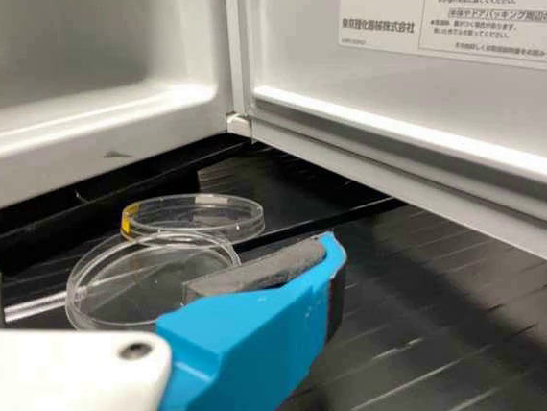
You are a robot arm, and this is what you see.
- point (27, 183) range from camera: 0.289 m.
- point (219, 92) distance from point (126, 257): 0.172 m.
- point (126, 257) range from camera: 0.290 m.
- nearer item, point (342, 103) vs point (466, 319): Point (466, 319).
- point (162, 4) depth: 0.386 m.
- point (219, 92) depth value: 0.384 m.
